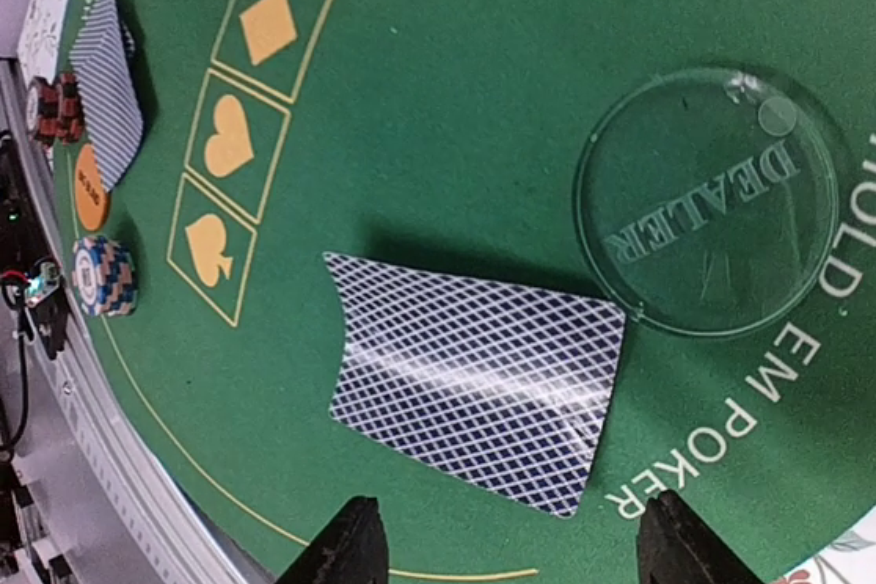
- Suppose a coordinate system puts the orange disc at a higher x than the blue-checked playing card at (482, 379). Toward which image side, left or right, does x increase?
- Left.
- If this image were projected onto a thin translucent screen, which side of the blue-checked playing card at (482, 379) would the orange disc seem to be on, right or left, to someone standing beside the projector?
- Left.
